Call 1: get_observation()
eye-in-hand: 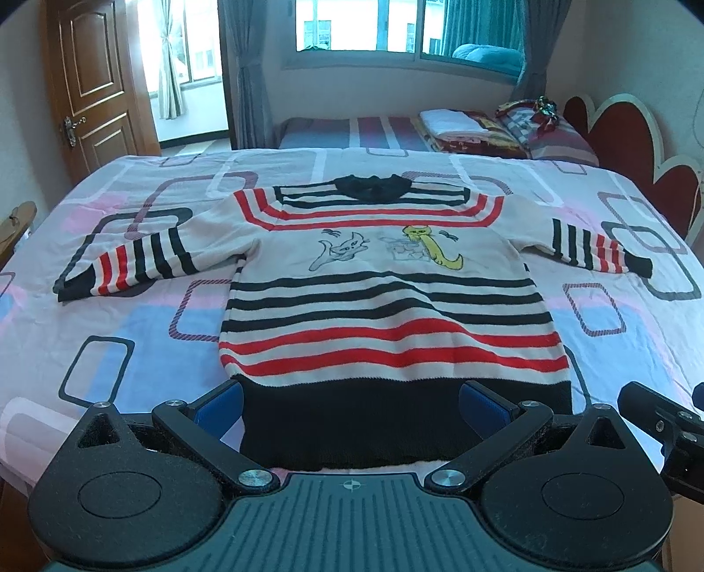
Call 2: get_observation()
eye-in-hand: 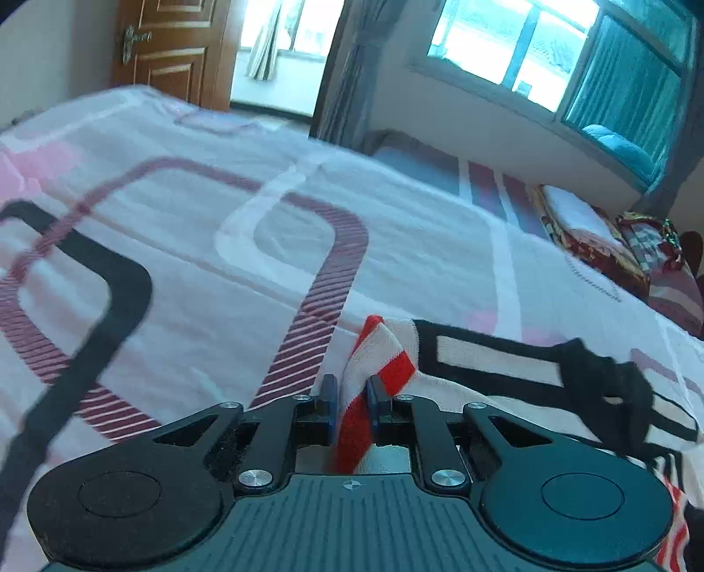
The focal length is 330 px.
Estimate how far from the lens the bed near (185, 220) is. Around 8.9 in
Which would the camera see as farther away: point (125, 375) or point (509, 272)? Point (509, 272)
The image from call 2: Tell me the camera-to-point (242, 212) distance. Around 9.8 in
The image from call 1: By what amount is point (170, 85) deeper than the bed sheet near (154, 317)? Around 87.7 in
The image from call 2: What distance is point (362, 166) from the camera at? Around 14.3 in
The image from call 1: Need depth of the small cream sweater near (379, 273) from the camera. Around 17.6 in
